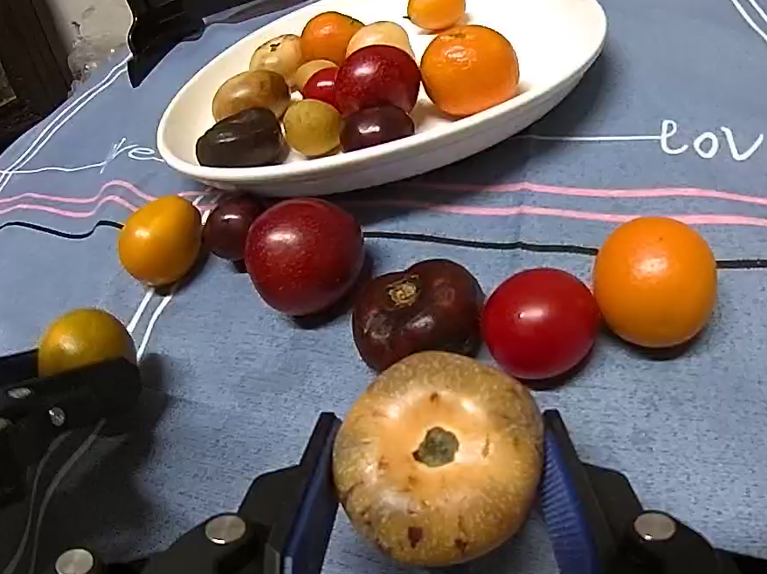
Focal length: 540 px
- From this photo, how wide is the red tomato at (539, 321)? Roughly is fine.
- My estimate is 3 cm.
- What's the actual width across the speckled tan fruit at (438, 451)? Roughly is fine.
- Around 4 cm, I'd say.
- which one closer to camera, the speckled tan fruit at (438, 451) or the red tomato at (539, 321)?
- The speckled tan fruit is closest.
- How far would I have to move to get from the speckled tan fruit at (438, 451) to the red tomato at (539, 321) in a straight line? Roughly is fine.
- roughly 5 cm
